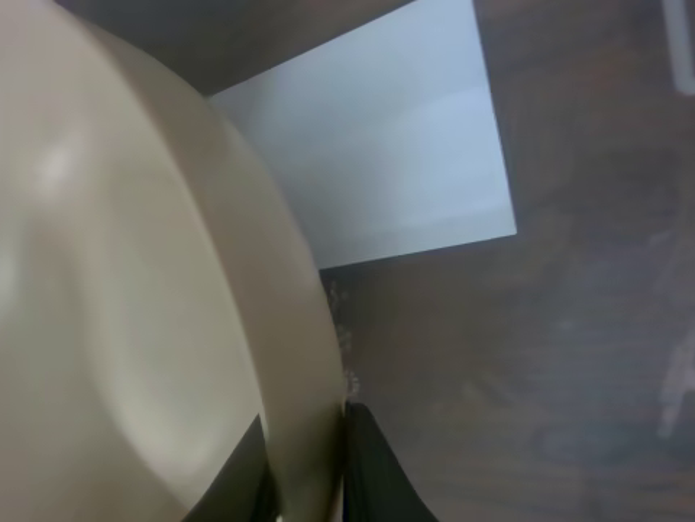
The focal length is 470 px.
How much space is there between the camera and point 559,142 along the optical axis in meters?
0.133

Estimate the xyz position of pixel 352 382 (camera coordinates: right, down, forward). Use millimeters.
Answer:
(1, 43, 169)

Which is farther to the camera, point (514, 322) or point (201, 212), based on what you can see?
point (514, 322)

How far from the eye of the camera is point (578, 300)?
0.444 ft

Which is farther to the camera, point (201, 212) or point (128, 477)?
point (128, 477)

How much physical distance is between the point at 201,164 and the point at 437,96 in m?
0.091

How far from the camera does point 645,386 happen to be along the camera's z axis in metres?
0.131

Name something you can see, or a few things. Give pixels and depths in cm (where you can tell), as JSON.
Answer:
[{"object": "brown table", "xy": [566, 434], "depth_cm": 14.1}, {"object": "white label", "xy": [378, 160], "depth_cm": 15.5}, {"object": "container", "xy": [118, 276]}, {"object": "cream bowl", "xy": [60, 290]}]

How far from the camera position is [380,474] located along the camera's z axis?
0.217 ft

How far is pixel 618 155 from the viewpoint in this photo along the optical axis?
128 mm

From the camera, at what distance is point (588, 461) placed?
5.48 inches

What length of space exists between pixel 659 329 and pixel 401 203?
7.6 cm

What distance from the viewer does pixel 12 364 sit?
15.8cm

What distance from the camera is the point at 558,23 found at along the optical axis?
0.129 metres

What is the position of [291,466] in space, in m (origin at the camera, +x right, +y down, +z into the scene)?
(-0.009, 0.032, 0.072)

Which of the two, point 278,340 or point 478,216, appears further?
point 478,216

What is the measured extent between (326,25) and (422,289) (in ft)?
0.304

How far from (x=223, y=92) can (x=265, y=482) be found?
5.95 inches
